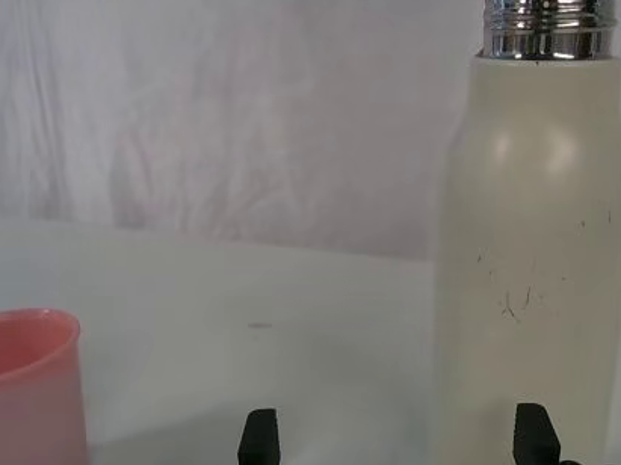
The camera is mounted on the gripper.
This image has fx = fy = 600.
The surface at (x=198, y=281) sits 0.549 m from the camera.
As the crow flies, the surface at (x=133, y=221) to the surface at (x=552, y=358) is 0.657 m.
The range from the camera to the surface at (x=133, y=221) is 0.771 m.
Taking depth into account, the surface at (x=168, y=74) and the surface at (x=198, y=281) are 0.269 m apart.
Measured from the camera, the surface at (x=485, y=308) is 0.192 m away.
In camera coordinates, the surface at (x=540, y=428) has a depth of 0.154 m.
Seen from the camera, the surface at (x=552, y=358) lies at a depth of 0.189 m.
